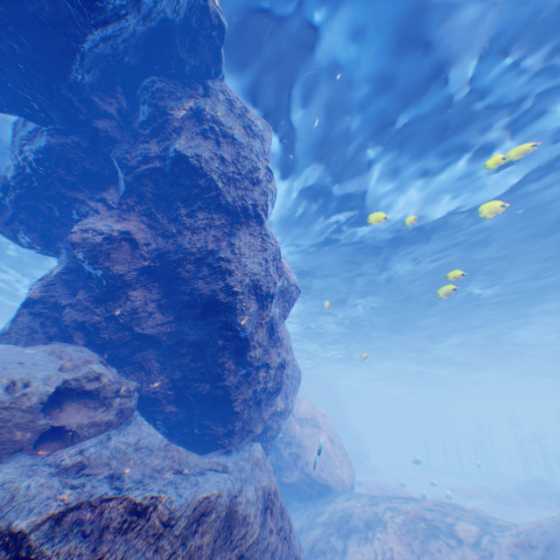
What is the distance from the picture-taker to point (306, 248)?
1499 centimetres

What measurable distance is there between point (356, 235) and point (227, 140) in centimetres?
858

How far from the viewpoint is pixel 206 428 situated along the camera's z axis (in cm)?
753

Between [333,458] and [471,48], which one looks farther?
[333,458]

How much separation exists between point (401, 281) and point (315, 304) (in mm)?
6525

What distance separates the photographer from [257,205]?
738cm

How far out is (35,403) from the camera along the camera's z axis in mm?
4727

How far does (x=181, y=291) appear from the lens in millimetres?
6844

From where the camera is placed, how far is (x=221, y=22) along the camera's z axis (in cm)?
611

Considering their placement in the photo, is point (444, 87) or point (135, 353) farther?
point (444, 87)

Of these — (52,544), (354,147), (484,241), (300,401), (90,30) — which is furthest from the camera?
(300,401)

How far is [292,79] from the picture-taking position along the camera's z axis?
7816 millimetres

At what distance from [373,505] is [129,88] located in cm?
1509

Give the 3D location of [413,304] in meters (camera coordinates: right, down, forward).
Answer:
(9.75, 1.82, 20.47)

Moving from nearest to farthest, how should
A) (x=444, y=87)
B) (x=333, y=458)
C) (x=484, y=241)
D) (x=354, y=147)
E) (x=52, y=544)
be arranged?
1. (x=52, y=544)
2. (x=444, y=87)
3. (x=354, y=147)
4. (x=484, y=241)
5. (x=333, y=458)

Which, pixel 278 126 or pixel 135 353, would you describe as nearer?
pixel 135 353

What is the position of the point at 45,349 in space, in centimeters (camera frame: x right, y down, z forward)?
(-489, 145, 586)

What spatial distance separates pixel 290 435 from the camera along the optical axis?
14188mm

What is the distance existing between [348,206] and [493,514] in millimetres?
22855

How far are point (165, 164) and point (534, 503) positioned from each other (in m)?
33.9

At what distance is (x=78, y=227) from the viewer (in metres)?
6.25

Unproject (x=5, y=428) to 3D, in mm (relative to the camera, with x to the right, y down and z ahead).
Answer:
(-4332, 2342, 4422)

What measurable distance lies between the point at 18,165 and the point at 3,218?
4.98ft
